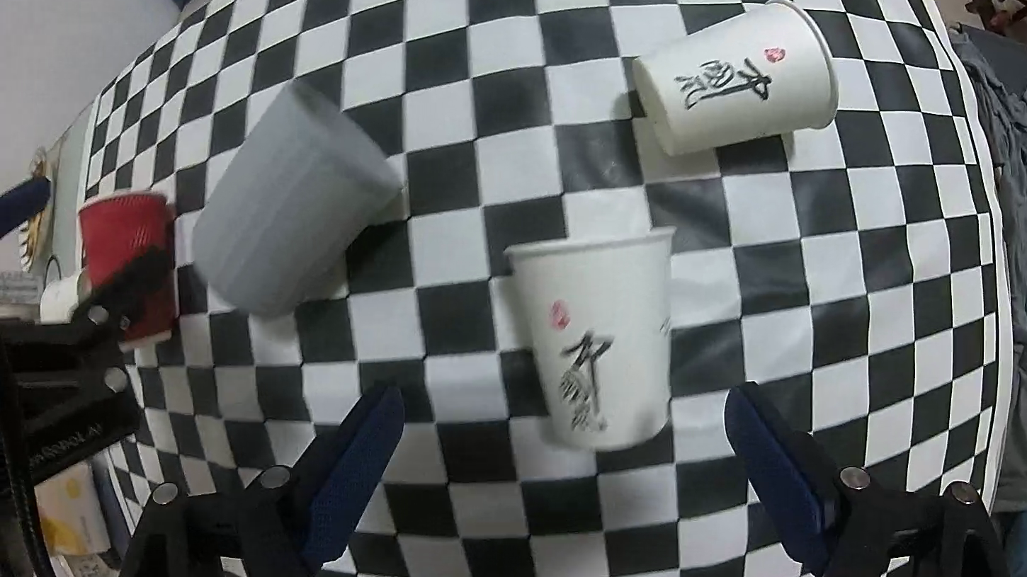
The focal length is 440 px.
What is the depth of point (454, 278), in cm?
23.4
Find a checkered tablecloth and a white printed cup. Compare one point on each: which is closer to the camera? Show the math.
Checkered tablecloth: pixel (707, 351), depth ~ 22.6 cm
White printed cup: pixel (593, 330), depth ~ 16.4 cm
Comparison: 16.4 < 22.6
Closer to the camera: white printed cup
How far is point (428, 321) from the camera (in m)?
0.233
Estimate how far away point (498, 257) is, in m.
0.233
